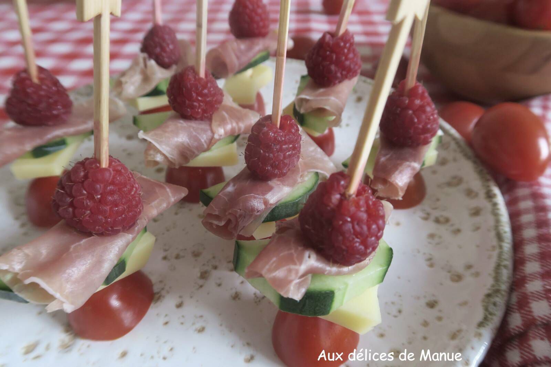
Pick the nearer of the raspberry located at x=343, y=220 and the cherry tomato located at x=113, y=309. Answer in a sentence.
Of the raspberry located at x=343, y=220 and the cherry tomato located at x=113, y=309, the one in front from the camera's view is the raspberry.
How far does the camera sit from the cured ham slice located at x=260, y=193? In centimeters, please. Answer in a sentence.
The distance from the camera to the cured ham slice located at x=260, y=193 is 15 cm.
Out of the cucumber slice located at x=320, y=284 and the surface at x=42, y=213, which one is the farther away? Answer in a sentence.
Of the cucumber slice located at x=320, y=284 and the surface at x=42, y=213, the one sitting further away is the surface at x=42, y=213.
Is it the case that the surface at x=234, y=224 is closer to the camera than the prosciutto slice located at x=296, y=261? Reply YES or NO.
NO
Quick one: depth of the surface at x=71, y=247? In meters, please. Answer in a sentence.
Measured from the camera, the surface at x=71, y=247 is 0.14 m away.
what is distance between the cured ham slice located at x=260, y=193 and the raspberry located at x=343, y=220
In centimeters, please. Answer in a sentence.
As the crow flies, the cured ham slice located at x=260, y=193 to the raspberry located at x=343, y=220 is 4 cm.
